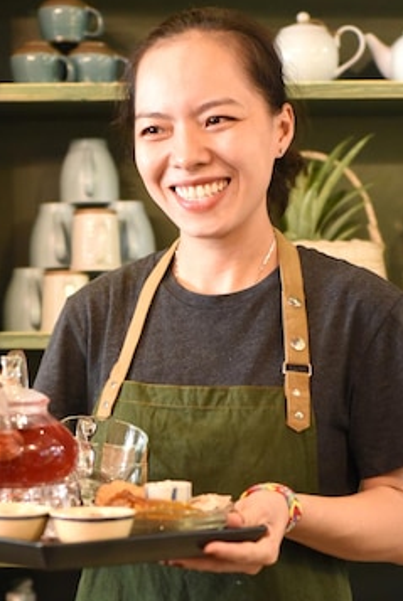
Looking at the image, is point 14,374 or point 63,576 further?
point 63,576

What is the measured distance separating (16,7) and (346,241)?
843mm

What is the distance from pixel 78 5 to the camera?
2680mm

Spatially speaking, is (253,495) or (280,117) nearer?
(253,495)

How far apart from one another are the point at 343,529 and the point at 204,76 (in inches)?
19.7

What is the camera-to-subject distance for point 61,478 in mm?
1394

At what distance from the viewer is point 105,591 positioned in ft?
5.27

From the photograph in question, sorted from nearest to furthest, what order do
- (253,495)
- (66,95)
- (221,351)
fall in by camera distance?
(253,495), (221,351), (66,95)

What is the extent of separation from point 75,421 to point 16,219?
131 centimetres

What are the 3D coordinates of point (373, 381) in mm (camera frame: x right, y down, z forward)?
(185, 87, 1532)

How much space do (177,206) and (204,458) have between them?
1.02ft

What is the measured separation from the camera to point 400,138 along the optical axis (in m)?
2.93

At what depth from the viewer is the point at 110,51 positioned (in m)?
2.66

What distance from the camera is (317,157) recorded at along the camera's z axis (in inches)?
106

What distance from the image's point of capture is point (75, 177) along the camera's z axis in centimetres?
272

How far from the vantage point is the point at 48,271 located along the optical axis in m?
2.69

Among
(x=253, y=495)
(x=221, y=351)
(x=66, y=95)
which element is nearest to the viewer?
(x=253, y=495)

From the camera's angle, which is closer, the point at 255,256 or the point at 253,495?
the point at 253,495

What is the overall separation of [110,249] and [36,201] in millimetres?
309

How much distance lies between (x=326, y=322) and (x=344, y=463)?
0.51 ft

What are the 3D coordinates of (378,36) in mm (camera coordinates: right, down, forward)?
(366, -547, 2945)

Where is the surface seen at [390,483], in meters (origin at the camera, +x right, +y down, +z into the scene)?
(0.20, 0.20, 1.53)

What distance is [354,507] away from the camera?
1.47 meters
